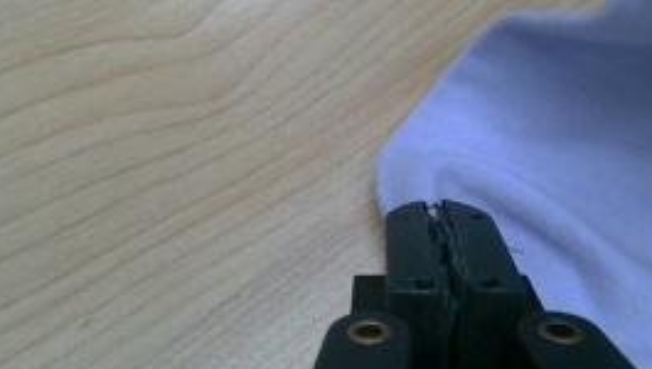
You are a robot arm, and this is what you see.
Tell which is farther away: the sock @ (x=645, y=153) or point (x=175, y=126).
point (x=175, y=126)

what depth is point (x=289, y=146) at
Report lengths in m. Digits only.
0.134

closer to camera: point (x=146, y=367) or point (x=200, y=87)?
point (x=146, y=367)

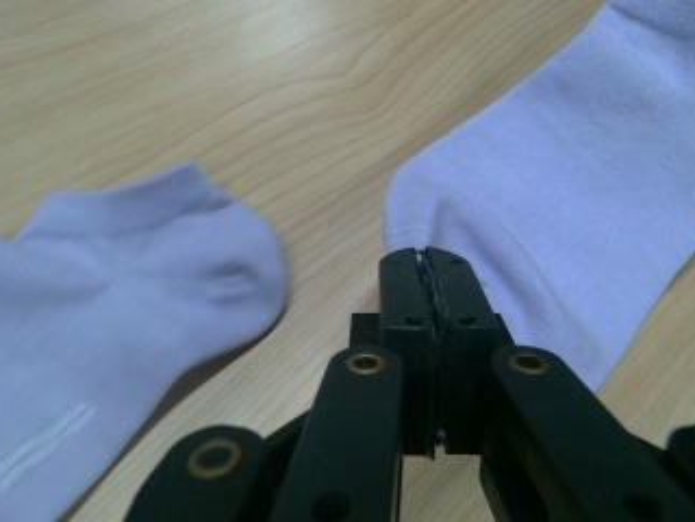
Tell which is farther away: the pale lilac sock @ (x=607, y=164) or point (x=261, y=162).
point (x=261, y=162)

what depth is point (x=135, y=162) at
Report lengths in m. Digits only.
0.192

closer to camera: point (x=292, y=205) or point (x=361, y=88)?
point (x=292, y=205)

